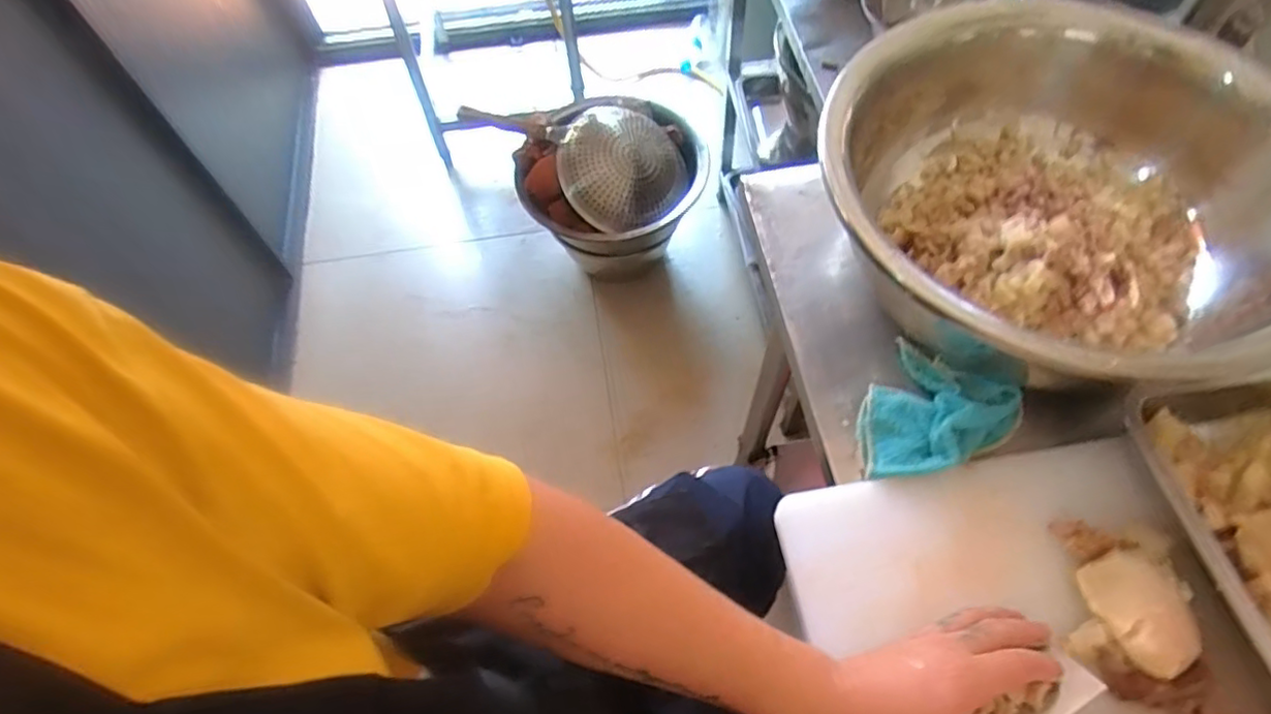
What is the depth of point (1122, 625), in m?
0.452
